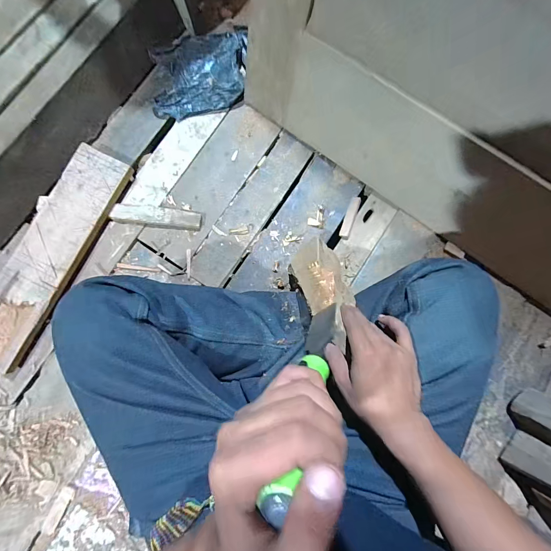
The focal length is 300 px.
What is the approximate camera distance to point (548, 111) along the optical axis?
40.4 cm

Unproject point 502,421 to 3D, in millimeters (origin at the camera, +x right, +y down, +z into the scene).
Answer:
(438, 282, 583)

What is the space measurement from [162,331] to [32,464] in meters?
0.449

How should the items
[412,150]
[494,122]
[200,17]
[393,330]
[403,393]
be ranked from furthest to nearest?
[200,17], [412,150], [494,122], [393,330], [403,393]

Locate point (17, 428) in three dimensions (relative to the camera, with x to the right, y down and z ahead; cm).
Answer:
(-50.3, 29.8, 59.0)

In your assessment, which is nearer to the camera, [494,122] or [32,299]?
[494,122]

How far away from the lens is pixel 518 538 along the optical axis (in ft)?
0.949

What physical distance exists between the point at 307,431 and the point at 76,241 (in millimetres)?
625

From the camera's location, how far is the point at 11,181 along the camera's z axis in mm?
596

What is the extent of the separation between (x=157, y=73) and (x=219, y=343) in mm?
650

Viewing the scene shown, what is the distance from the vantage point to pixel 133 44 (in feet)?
2.123

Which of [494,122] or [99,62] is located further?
[99,62]

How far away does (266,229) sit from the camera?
2.175ft

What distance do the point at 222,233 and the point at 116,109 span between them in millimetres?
390

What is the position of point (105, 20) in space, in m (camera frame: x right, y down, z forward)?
(-0.339, -0.509, 0.601)

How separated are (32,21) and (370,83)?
26.46 inches

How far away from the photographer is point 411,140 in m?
0.536

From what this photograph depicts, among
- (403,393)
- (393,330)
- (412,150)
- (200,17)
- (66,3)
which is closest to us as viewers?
(403,393)

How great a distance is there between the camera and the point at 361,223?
66.4cm

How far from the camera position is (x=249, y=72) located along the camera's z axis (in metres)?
0.632

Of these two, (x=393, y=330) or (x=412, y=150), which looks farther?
(x=412, y=150)

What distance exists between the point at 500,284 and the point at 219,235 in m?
0.603

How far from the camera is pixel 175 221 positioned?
0.650 meters
